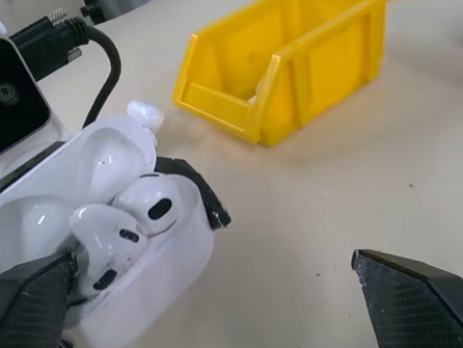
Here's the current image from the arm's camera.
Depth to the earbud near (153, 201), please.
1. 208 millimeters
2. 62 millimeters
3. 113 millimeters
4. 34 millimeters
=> 3.
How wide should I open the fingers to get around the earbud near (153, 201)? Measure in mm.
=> 16 millimeters
